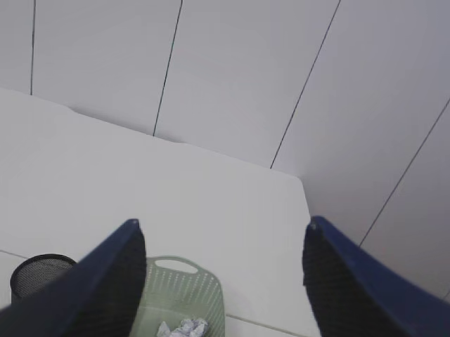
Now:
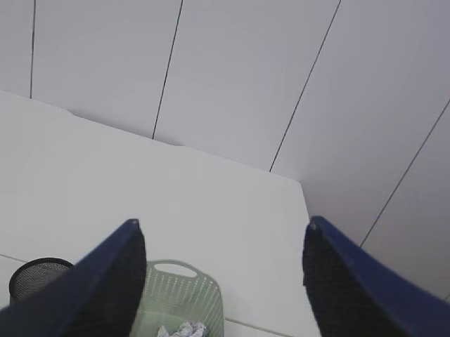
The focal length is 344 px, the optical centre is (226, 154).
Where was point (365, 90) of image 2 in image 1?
[366, 87]
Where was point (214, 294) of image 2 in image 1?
[214, 290]
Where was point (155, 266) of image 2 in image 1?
[156, 262]
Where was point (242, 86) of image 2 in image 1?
[243, 82]
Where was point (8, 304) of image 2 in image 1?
[9, 302]
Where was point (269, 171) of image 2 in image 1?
[270, 168]
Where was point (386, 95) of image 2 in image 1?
[387, 91]
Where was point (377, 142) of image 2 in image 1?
[379, 138]
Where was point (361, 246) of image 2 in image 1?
[360, 245]
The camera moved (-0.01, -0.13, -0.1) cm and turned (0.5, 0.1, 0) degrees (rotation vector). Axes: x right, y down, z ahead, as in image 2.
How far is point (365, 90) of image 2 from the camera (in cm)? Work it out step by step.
In image 1: (366, 87)
Lens distortion: small
Corrected for the turn = (366, 87) rotated by (-0.5, -0.1, 0) degrees = (365, 90)
Parallax in x = 365 - 365 = 0 px, too small to triangulate
Depth by eye ~ 96.7 cm
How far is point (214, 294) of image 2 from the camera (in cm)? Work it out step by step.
In image 1: (214, 290)
Lens distortion: small
Corrected for the turn = (214, 290) rotated by (-0.5, -0.1, 0) degrees = (213, 293)
Parallax in x = 213 - 214 = -1 px, too small to triangulate
Depth by eye ~ 54.2 cm
